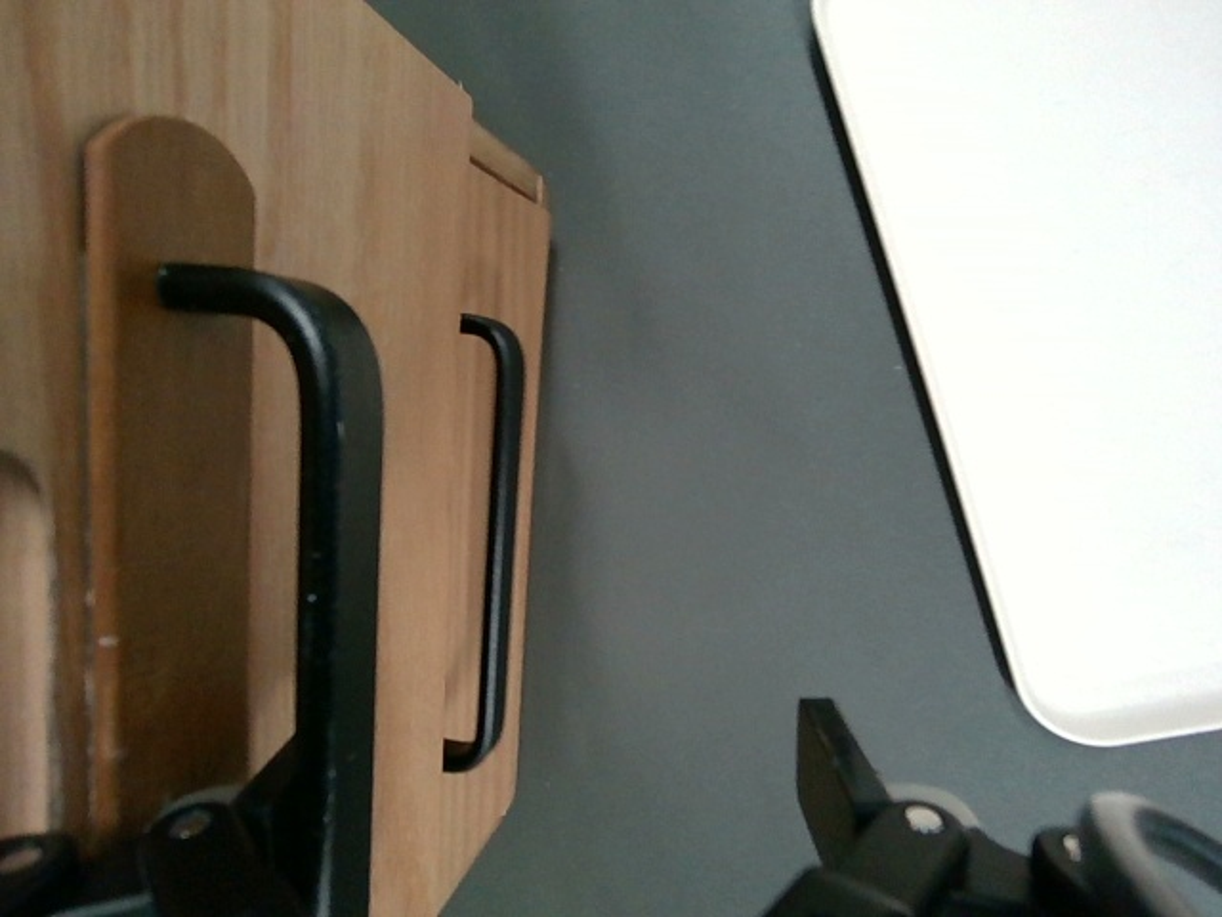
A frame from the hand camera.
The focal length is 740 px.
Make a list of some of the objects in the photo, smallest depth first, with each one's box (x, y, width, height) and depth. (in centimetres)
wooden cabinet: [0, 0, 548, 915], 18.9 cm
white tray: [813, 0, 409, 745], 32.1 cm

